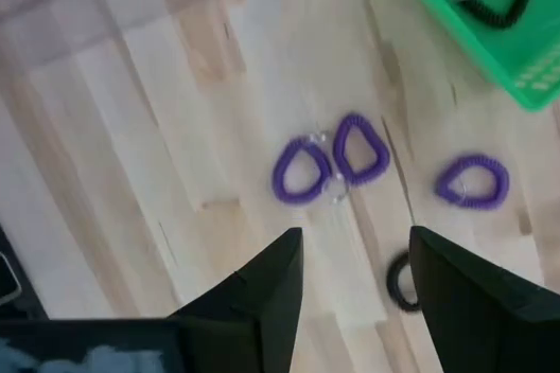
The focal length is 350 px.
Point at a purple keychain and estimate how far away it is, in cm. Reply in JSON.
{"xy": [488, 202], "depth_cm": 26.7}
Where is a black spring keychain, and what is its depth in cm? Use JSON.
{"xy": [500, 20], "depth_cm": 23.6}
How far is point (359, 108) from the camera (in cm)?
26.7
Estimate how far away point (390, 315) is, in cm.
30.0
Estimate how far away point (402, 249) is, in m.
0.287
